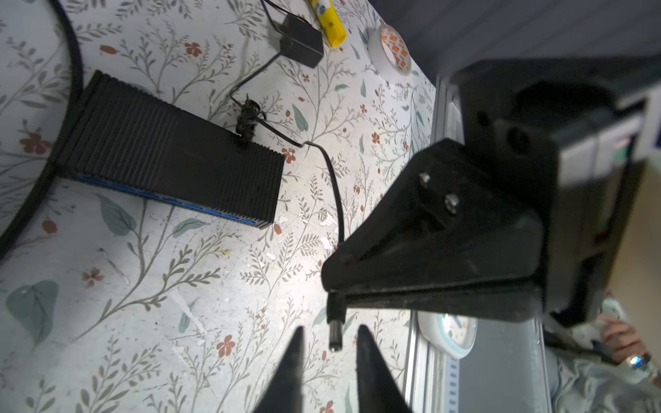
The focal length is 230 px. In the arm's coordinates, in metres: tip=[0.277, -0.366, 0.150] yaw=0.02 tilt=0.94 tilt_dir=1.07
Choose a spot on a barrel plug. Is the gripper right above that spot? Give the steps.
Barrel plug: at (335, 332)
Where the gripper would land: (328, 340)
Gap right in the image: about -0.001 m
Gap up in the image: about 0.004 m
Image right, in the arm's axes = (cos(yaw), sin(yaw)) = (cos(0.02), sin(0.02)) = (1.000, 0.020)
Image up, in the arm's axes = (-sin(yaw), cos(yaw)) = (-0.020, 1.000)
Move = gap right * image right + gap up * image up = -0.001 * (1.000, 0.020) + 0.004 * (-0.020, 1.000) = (-0.001, 0.004) m
New position = tip + move = (0.277, -0.366) + (-0.001, 0.004) = (0.276, -0.362) m
Length of the move = sqrt((-0.001)^2 + 0.004^2) = 0.004 m
Lined up (within 0.02 m)? 0.004 < 0.02, so yes
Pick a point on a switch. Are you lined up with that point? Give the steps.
Switch: at (171, 157)
Where the gripper would land: (328, 340)
Gap right in the image: about -0.067 m
Gap up in the image: about 0.104 m
Image right, in the arm's axes = (cos(yaw), sin(yaw)) = (cos(0.02), sin(0.02)) = (1.000, 0.020)
Image up, in the arm's axes = (-sin(yaw), cos(yaw)) = (-0.020, 1.000)
Move = gap right * image right + gap up * image up = -0.067 * (1.000, 0.020) + 0.104 * (-0.020, 1.000) = (-0.069, 0.103) m
New position = tip + move = (0.277, -0.366) + (-0.069, 0.103) = (0.208, -0.263) m
Length of the move = sqrt((-0.069)^2 + 0.103^2) = 0.124 m
Lined up (within 0.02 m)? 0.124 >= 0.02, so no
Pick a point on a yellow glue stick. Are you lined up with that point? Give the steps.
Yellow glue stick: at (329, 25)
Where the gripper would land: (328, 340)
Gap right in the image: about 0.078 m
Gap up in the image: about 0.346 m
Image right, in the arm's axes = (cos(yaw), sin(yaw)) = (cos(0.02), sin(0.02)) = (1.000, 0.020)
Image up, in the arm's axes = (-sin(yaw), cos(yaw)) = (-0.020, 1.000)
Move = gap right * image right + gap up * image up = 0.078 * (1.000, 0.020) + 0.346 * (-0.020, 1.000) = (0.071, 0.348) m
New position = tip + move = (0.277, -0.366) + (0.071, 0.348) = (0.348, -0.018) m
Length of the move = sqrt(0.071^2 + 0.348^2) = 0.355 m
Lined up (within 0.02 m)? 0.355 >= 0.02, so no
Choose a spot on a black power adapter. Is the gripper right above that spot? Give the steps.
Black power adapter: at (300, 46)
Where the gripper would land: (328, 340)
Gap right in the image: about 0.032 m (measured in the arm's xy plane; from this camera angle, the point appears left of the landing spot)
Gap up in the image: about 0.272 m
Image right, in the arm's axes = (cos(yaw), sin(yaw)) = (cos(0.02), sin(0.02)) = (1.000, 0.020)
Image up, in the arm's axes = (-sin(yaw), cos(yaw)) = (-0.020, 1.000)
Move = gap right * image right + gap up * image up = 0.032 * (1.000, 0.020) + 0.272 * (-0.020, 1.000) = (0.027, 0.273) m
New position = tip + move = (0.277, -0.366) + (0.027, 0.273) = (0.304, -0.093) m
Length of the move = sqrt(0.027^2 + 0.273^2) = 0.274 m
Lined up (within 0.02 m)? 0.274 >= 0.02, so no
